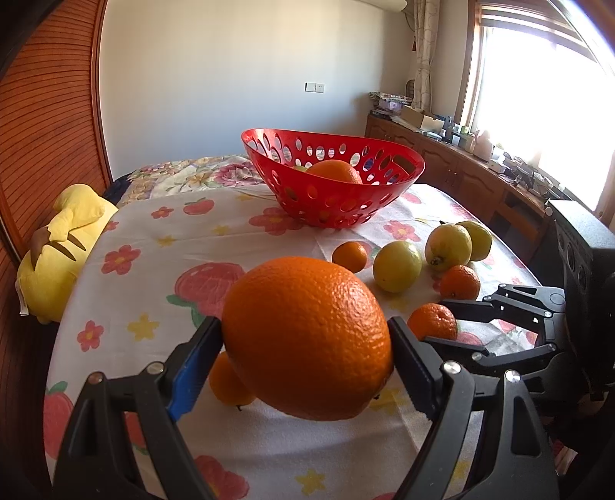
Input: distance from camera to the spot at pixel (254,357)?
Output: 3.2 inches
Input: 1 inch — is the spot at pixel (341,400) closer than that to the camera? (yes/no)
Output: No
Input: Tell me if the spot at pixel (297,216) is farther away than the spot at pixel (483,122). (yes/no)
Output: No
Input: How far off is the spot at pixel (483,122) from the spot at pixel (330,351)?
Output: 88.9 inches
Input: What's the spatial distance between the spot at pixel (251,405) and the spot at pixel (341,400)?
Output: 3.6 inches
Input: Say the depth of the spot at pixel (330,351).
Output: 3.0 inches
